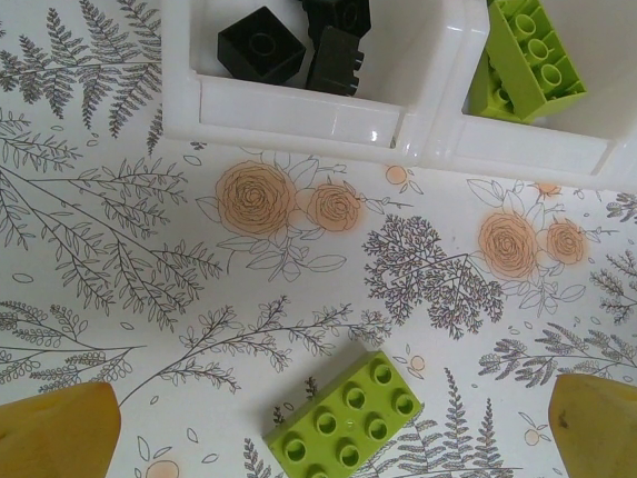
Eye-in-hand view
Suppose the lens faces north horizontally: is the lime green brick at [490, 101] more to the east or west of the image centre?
east
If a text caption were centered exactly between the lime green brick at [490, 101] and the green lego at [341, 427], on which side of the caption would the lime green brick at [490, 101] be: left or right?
right
